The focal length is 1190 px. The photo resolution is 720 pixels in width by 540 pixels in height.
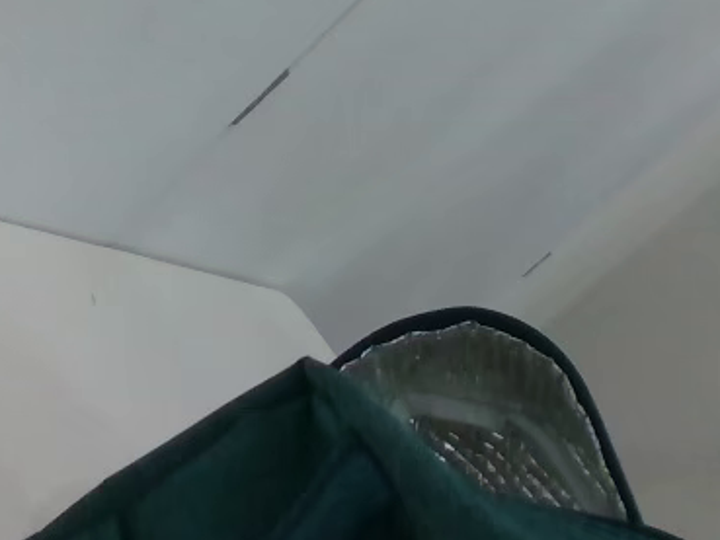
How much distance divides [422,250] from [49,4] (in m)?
0.606

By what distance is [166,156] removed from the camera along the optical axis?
0.635 meters

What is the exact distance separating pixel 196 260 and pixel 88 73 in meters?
0.252

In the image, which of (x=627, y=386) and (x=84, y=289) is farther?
(x=627, y=386)

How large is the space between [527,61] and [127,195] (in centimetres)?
33.1

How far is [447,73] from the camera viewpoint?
773 millimetres

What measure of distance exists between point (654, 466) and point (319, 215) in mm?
937

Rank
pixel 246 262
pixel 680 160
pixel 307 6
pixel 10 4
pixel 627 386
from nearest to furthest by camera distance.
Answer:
pixel 10 4 < pixel 307 6 < pixel 246 262 < pixel 680 160 < pixel 627 386

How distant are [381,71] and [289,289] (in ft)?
0.856

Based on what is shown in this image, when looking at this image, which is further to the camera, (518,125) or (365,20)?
(518,125)

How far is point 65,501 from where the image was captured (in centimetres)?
46.5

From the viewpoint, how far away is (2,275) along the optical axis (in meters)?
0.553

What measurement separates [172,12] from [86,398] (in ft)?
0.592

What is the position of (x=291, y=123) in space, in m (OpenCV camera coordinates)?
(-0.040, -0.086, 0.693)

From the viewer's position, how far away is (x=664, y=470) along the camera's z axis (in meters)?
1.613

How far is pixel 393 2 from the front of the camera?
652 millimetres

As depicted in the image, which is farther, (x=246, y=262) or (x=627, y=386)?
(x=627, y=386)

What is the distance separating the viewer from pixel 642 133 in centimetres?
117.7

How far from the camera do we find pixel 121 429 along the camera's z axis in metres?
0.547

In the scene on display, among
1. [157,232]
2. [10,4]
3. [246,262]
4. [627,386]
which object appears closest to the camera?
[10,4]

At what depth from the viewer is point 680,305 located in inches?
64.16

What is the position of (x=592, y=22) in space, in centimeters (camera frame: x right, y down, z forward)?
(16.4, -17.7, 85.6)

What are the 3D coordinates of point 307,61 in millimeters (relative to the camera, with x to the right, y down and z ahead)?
(-29, -114, 647)
